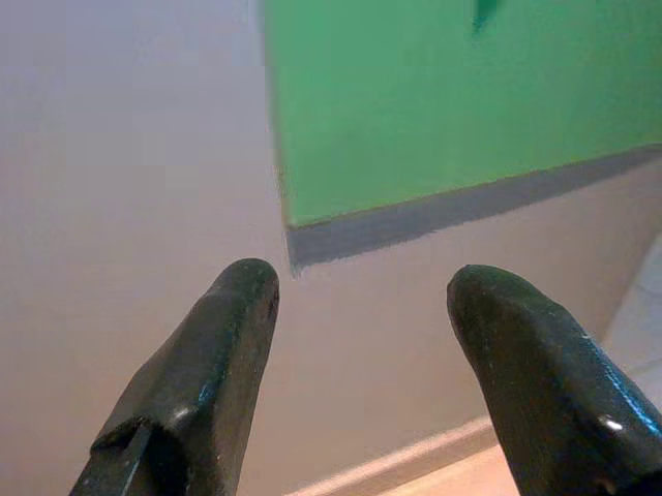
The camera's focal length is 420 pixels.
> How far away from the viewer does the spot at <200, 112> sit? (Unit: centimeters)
30.3cm.
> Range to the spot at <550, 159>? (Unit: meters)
0.460m.
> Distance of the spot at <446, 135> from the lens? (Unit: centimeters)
38.5cm.
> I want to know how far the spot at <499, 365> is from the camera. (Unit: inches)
3.1in.
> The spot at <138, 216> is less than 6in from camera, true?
No.
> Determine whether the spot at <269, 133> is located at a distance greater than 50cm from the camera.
No.
